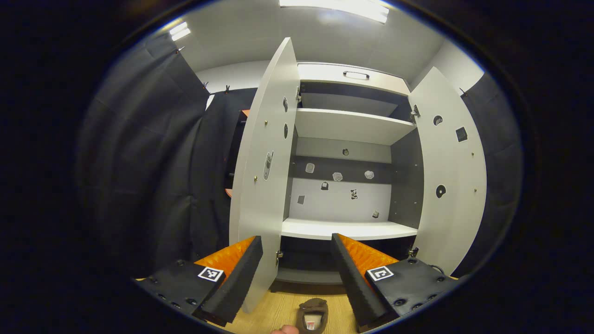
the cabinet at [348, 229] camera depth: 490 millimeters
farther item, point [306, 130] vs point [200, 166]: point [200, 166]
